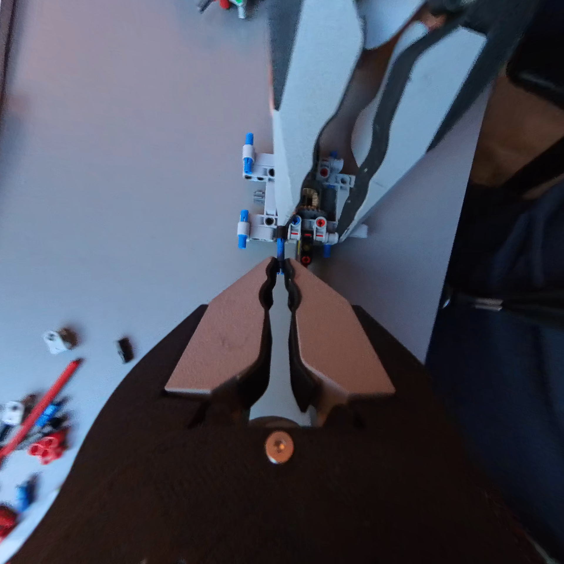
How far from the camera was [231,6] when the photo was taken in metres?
0.180

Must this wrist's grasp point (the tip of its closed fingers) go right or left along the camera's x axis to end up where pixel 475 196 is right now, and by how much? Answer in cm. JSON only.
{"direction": "right", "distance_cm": 24.9}

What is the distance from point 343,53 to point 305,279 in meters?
0.089

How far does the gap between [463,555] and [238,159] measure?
0.199m

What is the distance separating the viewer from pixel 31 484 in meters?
0.144

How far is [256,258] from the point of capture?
170 millimetres

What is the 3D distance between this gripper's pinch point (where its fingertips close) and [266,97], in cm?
12.7

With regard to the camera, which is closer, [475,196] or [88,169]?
[88,169]

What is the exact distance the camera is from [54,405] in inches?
5.68

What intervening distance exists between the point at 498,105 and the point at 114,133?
4.835 feet

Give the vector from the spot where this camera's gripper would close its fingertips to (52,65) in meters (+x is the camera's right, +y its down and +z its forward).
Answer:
(-0.158, -0.134, 0.011)

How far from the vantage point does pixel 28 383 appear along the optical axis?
0.148 meters

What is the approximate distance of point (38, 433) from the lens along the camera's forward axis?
14.1 cm

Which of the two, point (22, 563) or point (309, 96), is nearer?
point (22, 563)

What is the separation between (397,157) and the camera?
117 mm

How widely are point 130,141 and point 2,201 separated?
0.089 meters

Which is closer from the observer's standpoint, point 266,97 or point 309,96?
point 309,96

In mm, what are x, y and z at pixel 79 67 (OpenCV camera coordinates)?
(-141, -150, 165)

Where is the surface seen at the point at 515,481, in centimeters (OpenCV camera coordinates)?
(18.9, 16.2, 19.2)

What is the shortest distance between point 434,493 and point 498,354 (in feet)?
0.673

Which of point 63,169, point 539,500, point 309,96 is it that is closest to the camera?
point 309,96

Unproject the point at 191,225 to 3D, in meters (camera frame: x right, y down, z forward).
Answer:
(-0.064, -0.040, 0.167)

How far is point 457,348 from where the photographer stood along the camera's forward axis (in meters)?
0.216

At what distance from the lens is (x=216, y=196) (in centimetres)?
17.0

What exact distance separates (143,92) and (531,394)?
351mm

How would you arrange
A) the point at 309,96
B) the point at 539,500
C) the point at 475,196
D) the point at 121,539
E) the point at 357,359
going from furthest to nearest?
the point at 475,196, the point at 539,500, the point at 309,96, the point at 357,359, the point at 121,539

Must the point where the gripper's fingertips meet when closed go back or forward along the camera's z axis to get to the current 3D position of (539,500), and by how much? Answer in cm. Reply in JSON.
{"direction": "forward", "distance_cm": 2.8}
